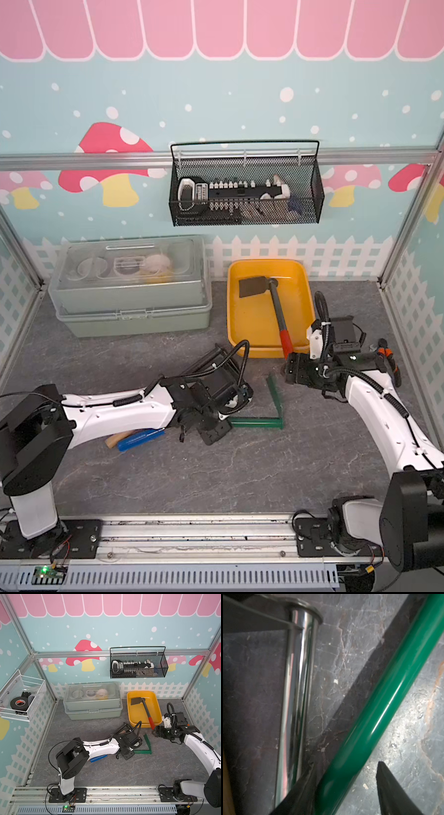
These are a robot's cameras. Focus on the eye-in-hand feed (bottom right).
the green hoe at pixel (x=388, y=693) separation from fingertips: 6cm
